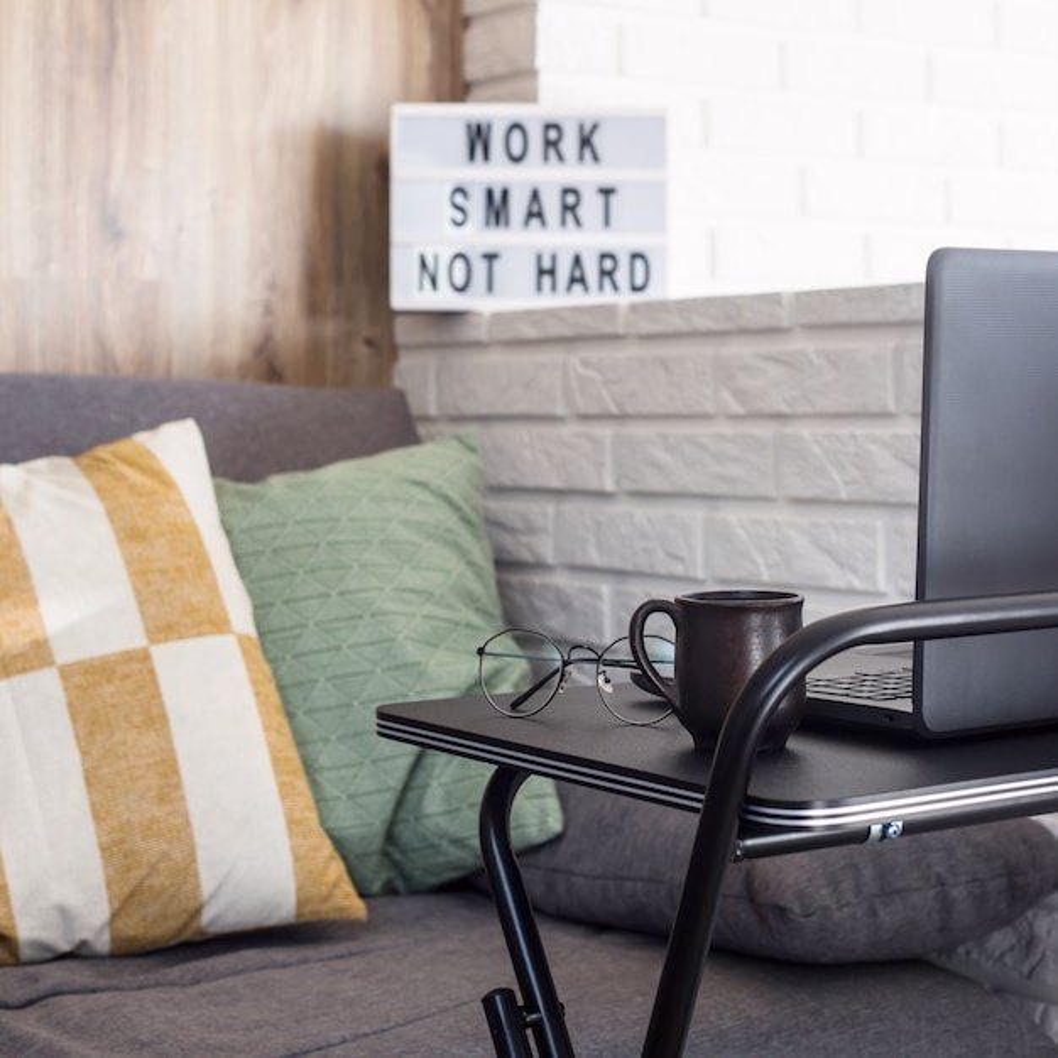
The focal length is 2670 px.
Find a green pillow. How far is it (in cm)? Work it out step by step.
Pixel: (379, 641)
Endpoints: (345, 462), (426, 888)
Span in the image = sqrt((426 - 345)**2 + (888 - 462)**2) = 434 px
Physical span ~ 37.9 cm
Depth = focal length * physical span / span in the image = 2670 * 37.9 / 434 = 233.2 cm
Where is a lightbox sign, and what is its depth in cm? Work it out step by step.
Pixel: (526, 205)
Endpoints: (391, 208), (665, 205)
Span in the image = sqrt((665 - 391)**2 + (208 - 205)**2) = 274 px
Physical span ~ 28.1 cm
Depth = focal length * physical span / span in the image = 2670 * 28.1 / 274 = 273.8 cm
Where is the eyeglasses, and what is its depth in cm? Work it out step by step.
Pixel: (550, 673)
Endpoints: (479, 666), (670, 676)
Span in the image = sqrt((670 - 479)**2 + (676 - 666)**2) = 191 px
Physical span ~ 14.3 cm
Depth = focal length * physical span / span in the image = 2670 * 14.3 / 191 = 199.9 cm
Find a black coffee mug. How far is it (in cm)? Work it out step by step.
Pixel: (720, 656)
Endpoints: (680, 595), (781, 747)
Span in the image = sqrt((781 - 680)**2 + (747 - 595)**2) = 182 px
Physical span ~ 11.0 cm
Depth = focal length * physical span / span in the image = 2670 * 11.0 / 182 = 161.4 cm
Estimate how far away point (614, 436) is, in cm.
259.0
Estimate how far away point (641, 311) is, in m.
2.547
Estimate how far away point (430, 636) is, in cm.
234.3
